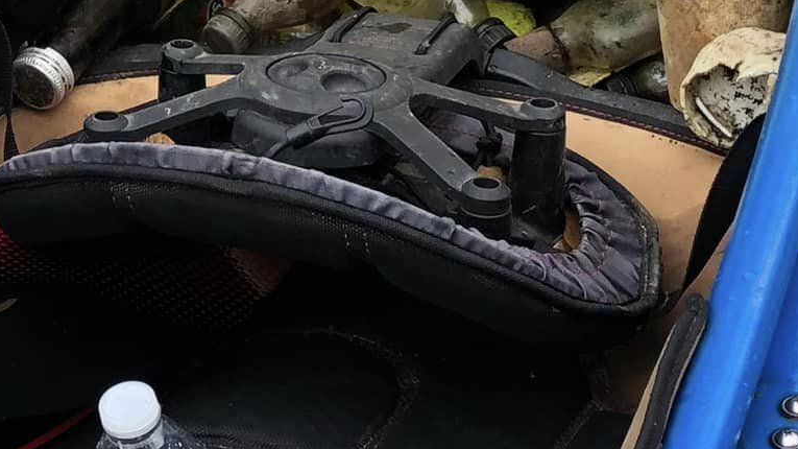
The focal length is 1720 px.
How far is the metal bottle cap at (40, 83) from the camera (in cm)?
247.9
